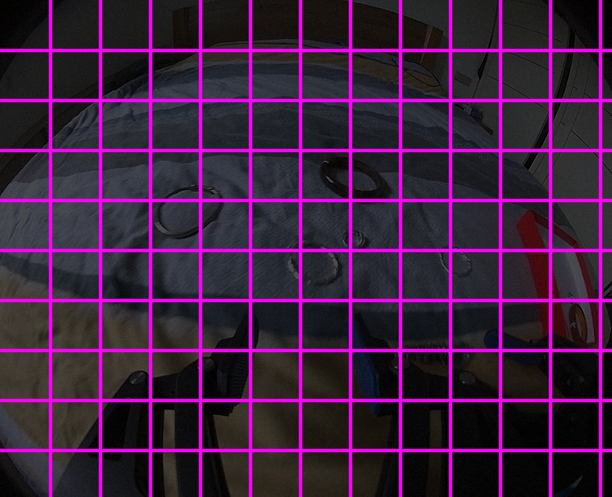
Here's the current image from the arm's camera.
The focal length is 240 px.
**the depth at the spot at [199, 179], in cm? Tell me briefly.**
Approximately 22.8 cm.

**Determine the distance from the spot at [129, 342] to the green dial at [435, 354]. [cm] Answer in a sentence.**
It's about 22.3 cm.

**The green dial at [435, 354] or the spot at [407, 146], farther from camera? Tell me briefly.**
The spot at [407, 146], I'd say.

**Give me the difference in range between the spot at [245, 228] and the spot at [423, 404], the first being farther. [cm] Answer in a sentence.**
The spot at [245, 228] is farther by 13.7 cm.

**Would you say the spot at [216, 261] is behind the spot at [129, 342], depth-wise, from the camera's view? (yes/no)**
yes

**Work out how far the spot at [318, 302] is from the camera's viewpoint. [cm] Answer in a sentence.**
I'd say 16.0 cm.

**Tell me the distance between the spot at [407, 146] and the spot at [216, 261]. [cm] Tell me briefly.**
Somewhere around 33.9 cm.

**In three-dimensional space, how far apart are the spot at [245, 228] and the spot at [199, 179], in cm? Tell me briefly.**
Best guess: 9.4 cm.

